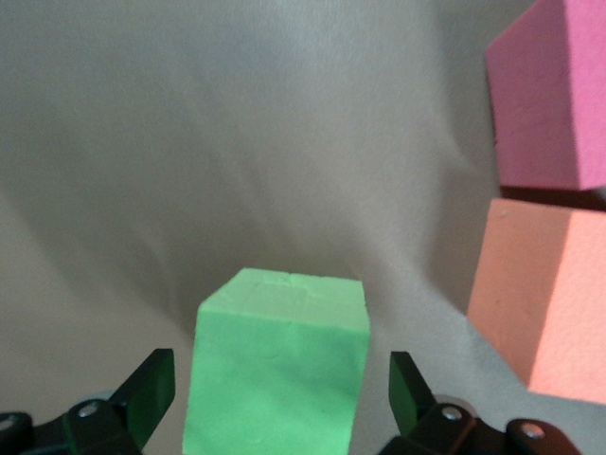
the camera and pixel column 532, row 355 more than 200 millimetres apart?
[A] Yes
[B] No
B

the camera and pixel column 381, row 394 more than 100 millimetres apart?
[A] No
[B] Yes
B

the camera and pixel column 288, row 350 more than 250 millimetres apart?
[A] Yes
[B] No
B

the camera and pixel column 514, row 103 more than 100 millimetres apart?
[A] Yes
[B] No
A

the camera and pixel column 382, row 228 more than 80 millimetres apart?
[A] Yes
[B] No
A

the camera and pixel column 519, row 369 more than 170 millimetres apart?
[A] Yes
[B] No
B

